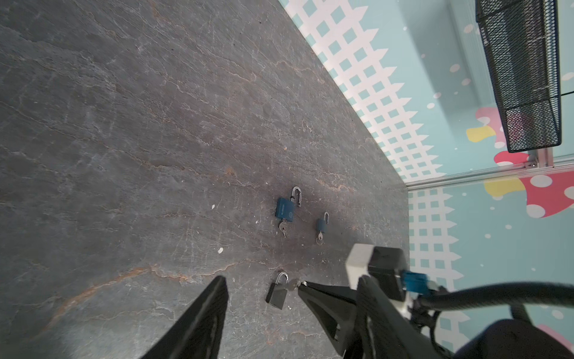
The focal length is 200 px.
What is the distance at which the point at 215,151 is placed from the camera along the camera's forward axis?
1.035ft

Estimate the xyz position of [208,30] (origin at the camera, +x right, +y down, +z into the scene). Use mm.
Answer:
(-143, -233, 349)

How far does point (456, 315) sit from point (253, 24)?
0.999m

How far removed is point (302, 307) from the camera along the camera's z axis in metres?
0.373

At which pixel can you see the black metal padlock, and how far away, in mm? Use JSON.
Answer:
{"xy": [275, 295], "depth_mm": 326}

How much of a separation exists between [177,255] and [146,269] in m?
0.033

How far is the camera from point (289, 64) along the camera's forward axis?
0.491 meters

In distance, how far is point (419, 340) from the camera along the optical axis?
0.060 meters

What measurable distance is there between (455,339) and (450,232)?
1.100 ft

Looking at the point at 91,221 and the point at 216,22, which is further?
the point at 216,22

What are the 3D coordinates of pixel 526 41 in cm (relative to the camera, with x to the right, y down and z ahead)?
(51.3, -26.8, 43.4)

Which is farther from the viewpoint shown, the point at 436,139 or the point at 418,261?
the point at 418,261

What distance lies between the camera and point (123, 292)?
21.2cm

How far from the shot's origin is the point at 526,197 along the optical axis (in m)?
0.694

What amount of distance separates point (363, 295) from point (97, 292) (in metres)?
0.258

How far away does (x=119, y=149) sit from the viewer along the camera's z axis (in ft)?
0.763

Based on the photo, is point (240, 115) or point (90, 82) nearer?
point (90, 82)

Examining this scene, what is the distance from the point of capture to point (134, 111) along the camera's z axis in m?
0.250
